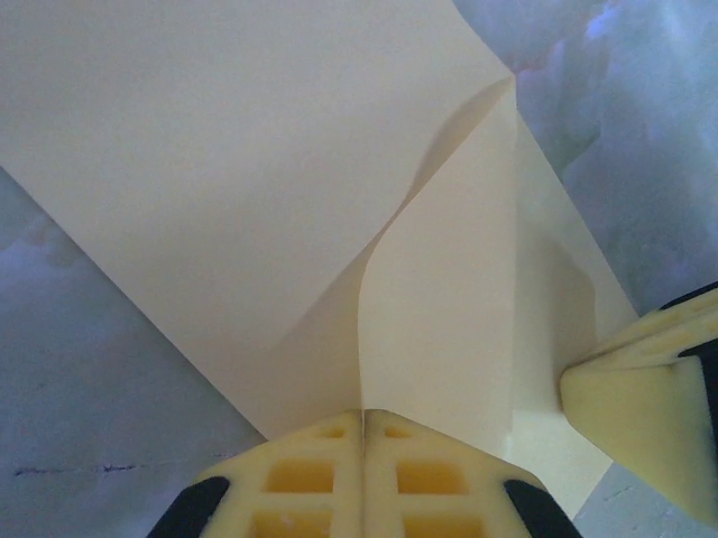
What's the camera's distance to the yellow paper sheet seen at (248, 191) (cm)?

Approx. 8.8 centimeters

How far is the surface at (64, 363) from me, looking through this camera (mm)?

Approx. 76 millimeters

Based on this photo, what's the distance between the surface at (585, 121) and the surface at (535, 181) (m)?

Approx. 0.026 meters

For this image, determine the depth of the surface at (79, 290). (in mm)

Approx. 77 millimeters

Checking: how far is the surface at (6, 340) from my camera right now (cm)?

Approx. 7.3 centimeters

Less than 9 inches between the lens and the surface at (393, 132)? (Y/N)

Y

